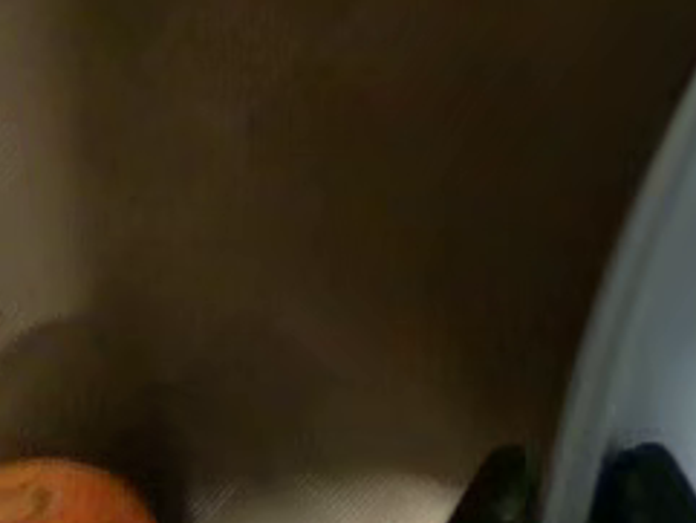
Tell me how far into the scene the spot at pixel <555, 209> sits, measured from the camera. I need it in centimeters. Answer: 9.8
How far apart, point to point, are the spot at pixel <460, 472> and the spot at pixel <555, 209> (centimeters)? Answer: 3.1
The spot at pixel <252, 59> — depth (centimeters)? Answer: 9.7
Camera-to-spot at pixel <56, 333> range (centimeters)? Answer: 10.5
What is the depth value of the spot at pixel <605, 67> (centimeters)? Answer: 9.4
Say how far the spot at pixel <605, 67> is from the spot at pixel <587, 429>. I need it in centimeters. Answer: 3.8
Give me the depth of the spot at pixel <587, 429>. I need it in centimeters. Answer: 9.8
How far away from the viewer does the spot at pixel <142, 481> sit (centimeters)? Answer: 10.8
